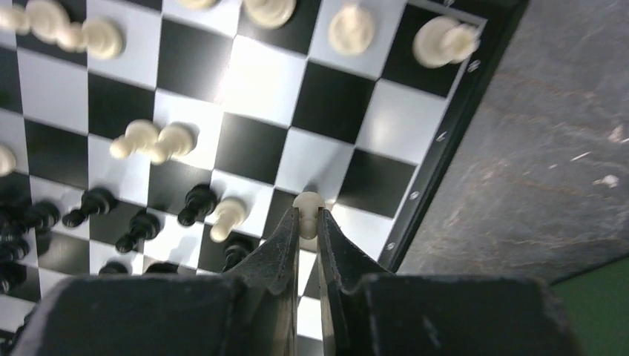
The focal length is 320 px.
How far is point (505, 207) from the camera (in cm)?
17.6
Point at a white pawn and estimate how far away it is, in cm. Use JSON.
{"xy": [138, 139], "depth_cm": 14.3}
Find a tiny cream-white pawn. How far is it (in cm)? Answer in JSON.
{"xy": [230, 211], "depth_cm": 16.0}
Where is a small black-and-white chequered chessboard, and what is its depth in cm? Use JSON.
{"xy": [306, 116], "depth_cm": 14.6}
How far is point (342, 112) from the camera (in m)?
0.144
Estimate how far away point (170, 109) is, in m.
0.148
